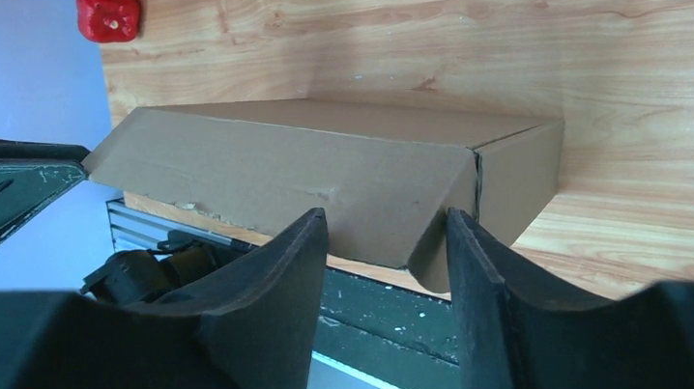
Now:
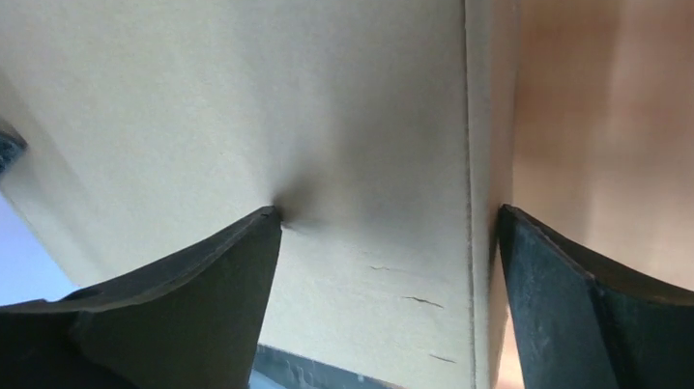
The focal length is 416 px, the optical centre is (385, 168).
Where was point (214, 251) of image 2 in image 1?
on the gripper
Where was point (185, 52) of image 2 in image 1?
out of view
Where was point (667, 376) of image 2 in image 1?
on the gripper
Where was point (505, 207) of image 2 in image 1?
on the gripper
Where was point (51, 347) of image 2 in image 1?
on the gripper
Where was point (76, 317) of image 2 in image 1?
on the gripper
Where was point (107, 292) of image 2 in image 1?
on the gripper
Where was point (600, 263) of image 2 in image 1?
on the gripper
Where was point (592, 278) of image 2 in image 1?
on the gripper
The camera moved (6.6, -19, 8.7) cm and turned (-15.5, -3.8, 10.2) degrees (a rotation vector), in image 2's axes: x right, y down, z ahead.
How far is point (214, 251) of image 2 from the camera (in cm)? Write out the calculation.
Match in image 1: it moves with the camera, so can't triangulate
Estimated depth ≈ 10.5 cm
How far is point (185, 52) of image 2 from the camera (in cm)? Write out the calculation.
Match in image 1: out of view, so can't triangulate
Estimated depth ≈ 12.6 cm
